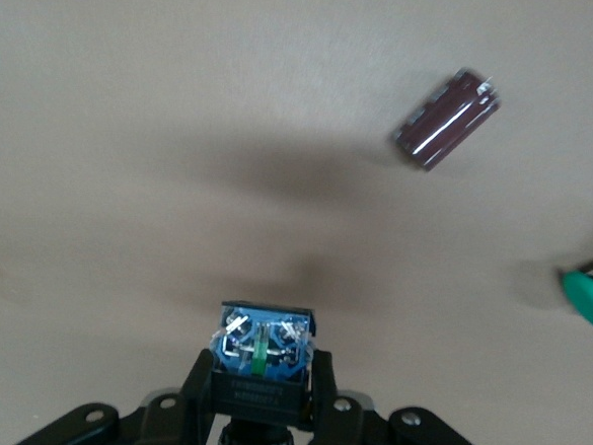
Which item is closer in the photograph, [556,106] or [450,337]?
[556,106]

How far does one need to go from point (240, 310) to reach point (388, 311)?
147 mm

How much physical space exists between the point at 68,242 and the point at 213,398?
0.193m

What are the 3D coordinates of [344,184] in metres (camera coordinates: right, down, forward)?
(0.030, -0.023, 0.245)

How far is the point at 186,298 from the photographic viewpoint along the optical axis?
27.4 cm

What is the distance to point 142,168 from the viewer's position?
253 mm

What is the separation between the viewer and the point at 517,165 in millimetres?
234

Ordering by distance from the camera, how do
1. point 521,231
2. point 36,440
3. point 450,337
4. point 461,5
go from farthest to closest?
1. point 450,337
2. point 521,231
3. point 461,5
4. point 36,440

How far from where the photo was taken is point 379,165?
0.240 m

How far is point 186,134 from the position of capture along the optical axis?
0.803ft

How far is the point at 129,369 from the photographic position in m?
0.294

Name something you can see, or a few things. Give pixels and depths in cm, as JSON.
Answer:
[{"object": "green button cap", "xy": [591, 299], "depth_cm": 22.8}]

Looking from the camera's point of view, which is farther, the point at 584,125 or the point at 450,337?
the point at 450,337

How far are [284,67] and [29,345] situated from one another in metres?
0.279

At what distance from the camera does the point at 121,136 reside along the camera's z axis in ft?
0.815

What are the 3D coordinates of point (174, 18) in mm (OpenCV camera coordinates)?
(-71, -118, 228)

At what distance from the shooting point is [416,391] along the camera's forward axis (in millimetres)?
279

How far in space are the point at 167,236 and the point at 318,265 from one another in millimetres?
103
